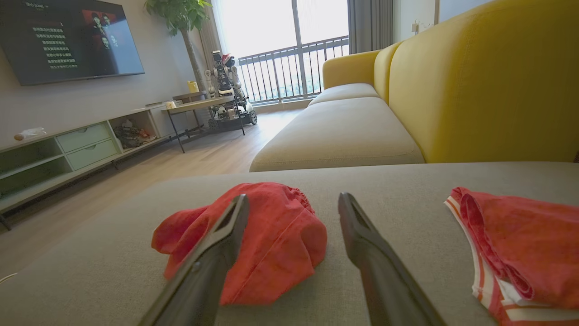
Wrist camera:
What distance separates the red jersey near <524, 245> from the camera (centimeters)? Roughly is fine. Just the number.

20

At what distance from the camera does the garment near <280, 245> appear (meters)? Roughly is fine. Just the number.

0.19

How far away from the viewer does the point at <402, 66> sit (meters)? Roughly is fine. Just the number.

0.95

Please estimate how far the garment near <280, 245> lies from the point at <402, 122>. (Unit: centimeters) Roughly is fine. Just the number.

88

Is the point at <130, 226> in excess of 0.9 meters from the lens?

No

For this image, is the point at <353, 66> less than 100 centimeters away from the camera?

No

